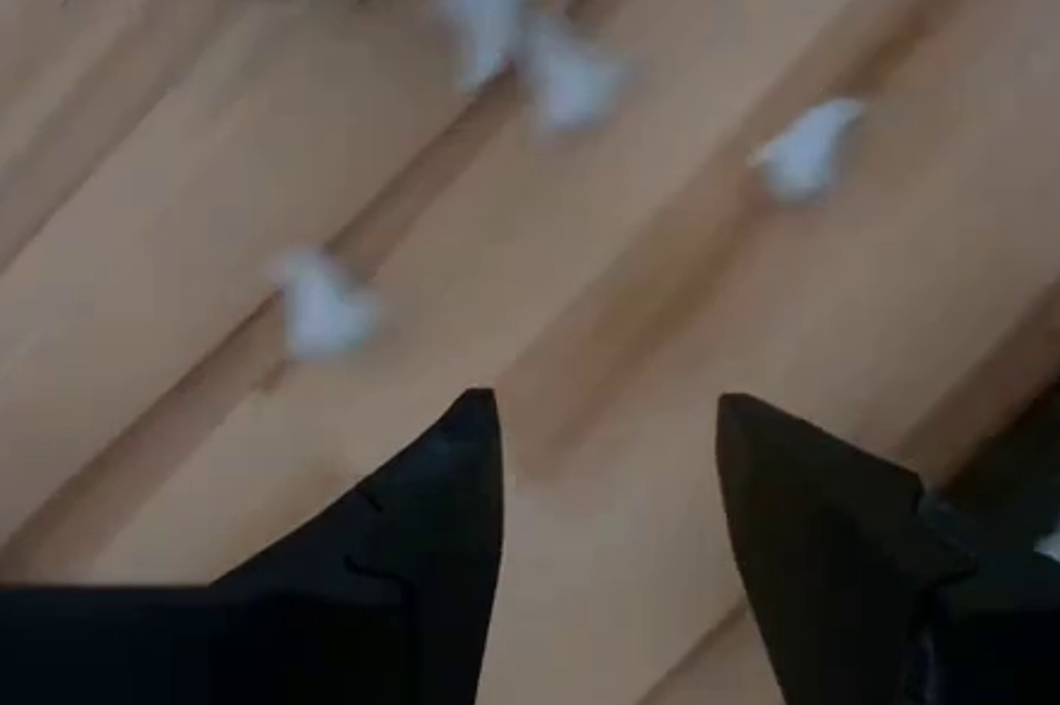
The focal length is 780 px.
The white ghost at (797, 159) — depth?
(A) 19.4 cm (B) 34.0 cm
A
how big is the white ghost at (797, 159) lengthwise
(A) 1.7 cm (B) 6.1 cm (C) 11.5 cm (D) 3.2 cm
D
